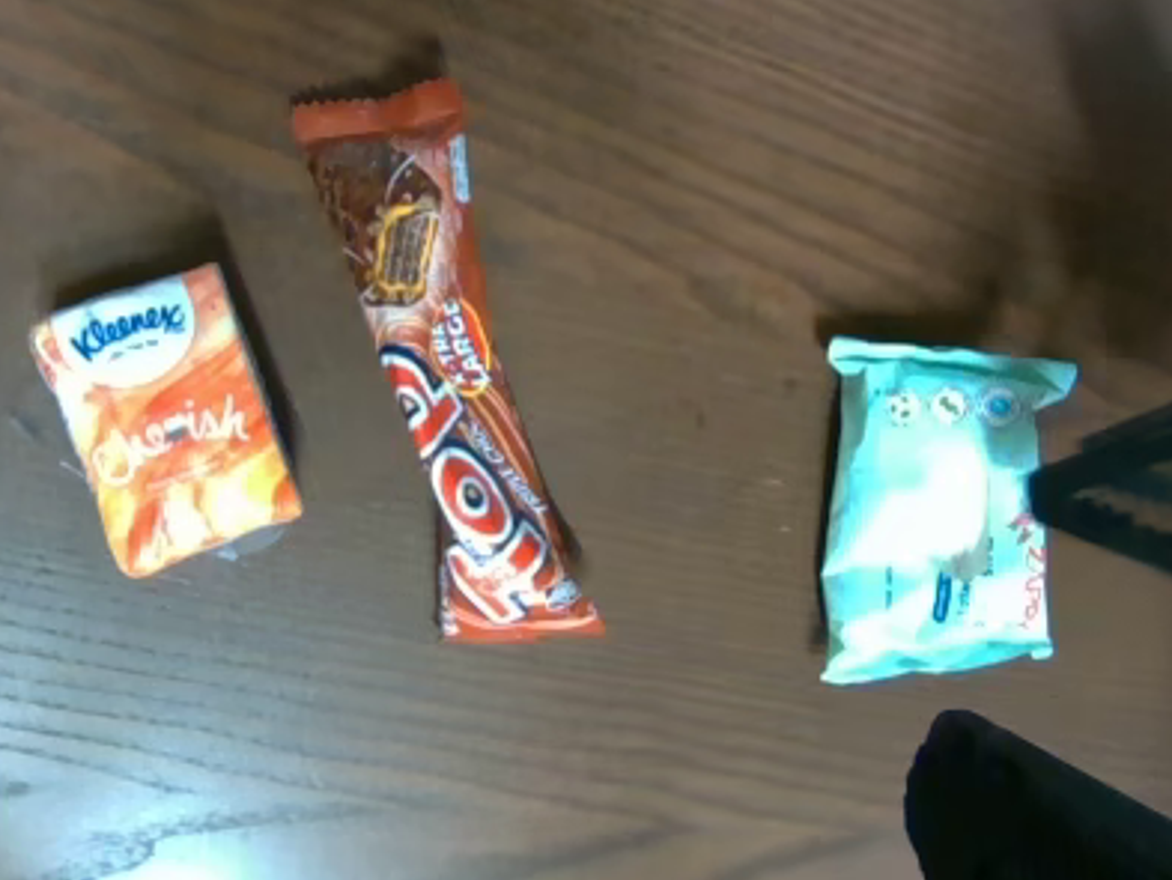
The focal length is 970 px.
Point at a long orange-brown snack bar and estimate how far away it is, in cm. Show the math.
Pixel: (383, 144)
Endpoints: (374, 98), (517, 640)
Size in pixels = √((517 − 374)² + (640 − 98)²) = 561 px
Actual size ≈ 16.7 cm
Depth = focal length × actual size / size in pixels = 970 × 16.7 / 561 = 28.9 cm
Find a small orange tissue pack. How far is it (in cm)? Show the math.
Pixel: (144, 356)
Endpoints: (120, 292), (213, 550)
Size in pixels = √((213 − 120)² + (550 − 292)²) = 274 px
Actual size ≈ 7.3 cm
Depth = focal length × actual size / size in pixels = 970 × 7.3 / 274 = 25.8 cm
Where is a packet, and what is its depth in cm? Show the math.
Pixel: (937, 541)
Endpoints: (940, 674), (953, 349)
Size in pixels = √((953 − 940)² + (674 − 349)²) = 325 px
Actual size ≈ 11.9 cm
Depth = focal length × actual size / size in pixels = 970 × 11.9 / 325 = 35.5 cm
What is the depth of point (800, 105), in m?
0.340
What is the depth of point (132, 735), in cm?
29.4
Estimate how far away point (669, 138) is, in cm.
32.7
